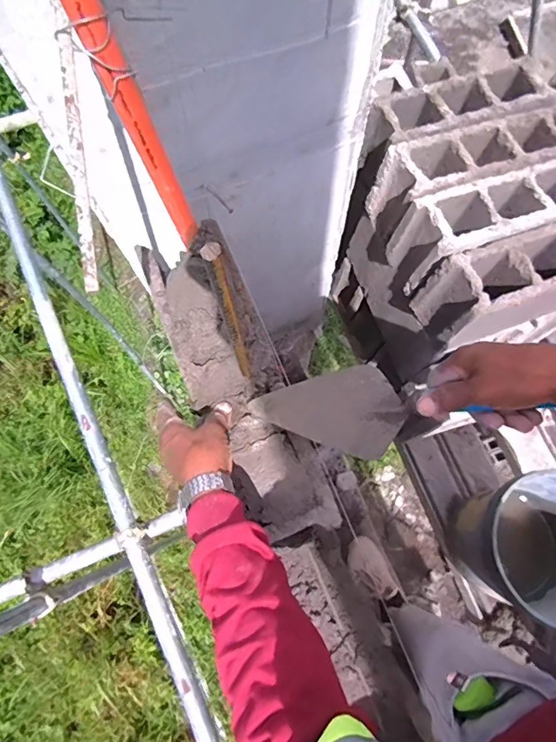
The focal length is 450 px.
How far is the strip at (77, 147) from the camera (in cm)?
32.9
